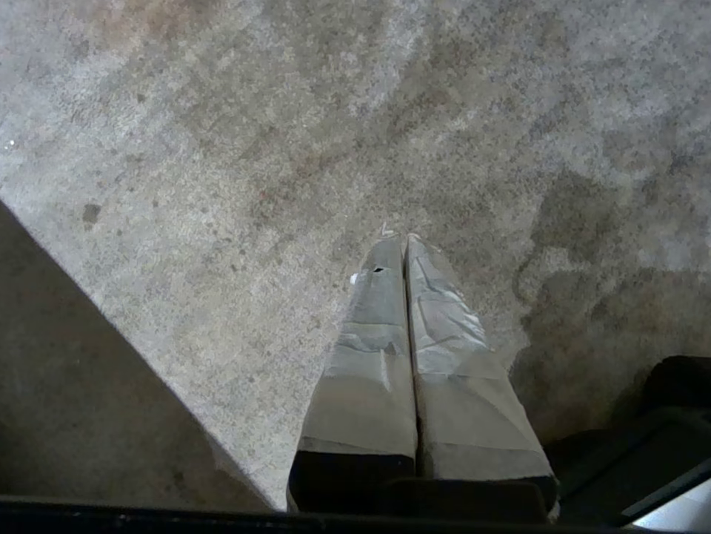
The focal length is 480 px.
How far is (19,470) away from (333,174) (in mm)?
528

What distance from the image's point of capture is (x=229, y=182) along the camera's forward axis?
1.728ft

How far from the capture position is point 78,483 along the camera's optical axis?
583 millimetres

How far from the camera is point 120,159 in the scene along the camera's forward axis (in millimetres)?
529

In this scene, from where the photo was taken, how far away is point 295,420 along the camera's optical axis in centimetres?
56.1

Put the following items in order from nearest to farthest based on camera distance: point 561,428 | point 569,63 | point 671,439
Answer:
point 671,439, point 569,63, point 561,428

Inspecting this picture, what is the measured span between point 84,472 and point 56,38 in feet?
1.644

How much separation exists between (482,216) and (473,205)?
0.051 ft

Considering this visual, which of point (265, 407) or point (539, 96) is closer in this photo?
point (539, 96)

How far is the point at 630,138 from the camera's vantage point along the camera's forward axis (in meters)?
0.505

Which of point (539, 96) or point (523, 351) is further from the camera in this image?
point (523, 351)

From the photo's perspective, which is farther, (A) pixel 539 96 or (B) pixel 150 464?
(B) pixel 150 464

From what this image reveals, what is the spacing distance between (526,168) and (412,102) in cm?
14.0

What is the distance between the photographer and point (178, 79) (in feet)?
1.691

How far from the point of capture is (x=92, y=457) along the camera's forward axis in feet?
1.896

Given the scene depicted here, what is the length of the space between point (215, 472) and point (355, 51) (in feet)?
1.661

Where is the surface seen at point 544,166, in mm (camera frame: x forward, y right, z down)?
(512, 202, -107)

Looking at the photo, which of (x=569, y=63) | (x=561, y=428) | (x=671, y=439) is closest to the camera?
(x=671, y=439)

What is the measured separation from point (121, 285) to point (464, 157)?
410 mm

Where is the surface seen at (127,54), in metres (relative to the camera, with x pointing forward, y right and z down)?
(0.514, -0.244, -0.227)

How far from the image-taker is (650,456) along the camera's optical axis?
0.352 m

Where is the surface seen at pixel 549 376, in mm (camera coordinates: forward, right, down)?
(543, 221, 125)

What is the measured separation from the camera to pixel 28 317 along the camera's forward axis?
55.8cm
